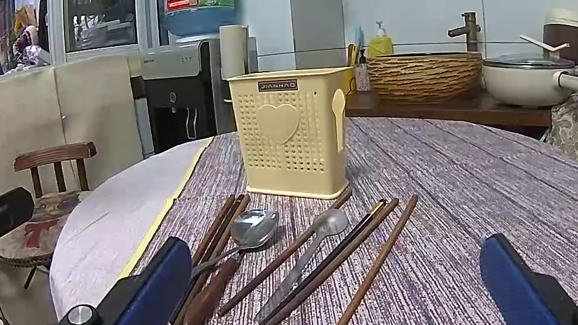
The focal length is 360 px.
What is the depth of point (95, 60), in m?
0.98
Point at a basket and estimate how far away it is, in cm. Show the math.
Location: (289, 115)
Opposite edges: (289, 71), (296, 195)
Apparent size = √((296 − 289)² + (195 − 71)²) = 124 px
Actual size ≈ 15.6 cm
Distance from the camera = focal length × actual size ÷ apparent size = 360 × 15.6 ÷ 124 = 45.3 cm
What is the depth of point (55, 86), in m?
0.84
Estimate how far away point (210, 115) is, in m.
1.06
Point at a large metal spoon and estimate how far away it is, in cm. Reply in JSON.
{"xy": [252, 228], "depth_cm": 33.4}
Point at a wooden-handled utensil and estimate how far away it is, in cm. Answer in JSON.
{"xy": [408, 210], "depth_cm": 37.9}
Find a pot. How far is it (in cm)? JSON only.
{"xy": [518, 80], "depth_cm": 83.2}
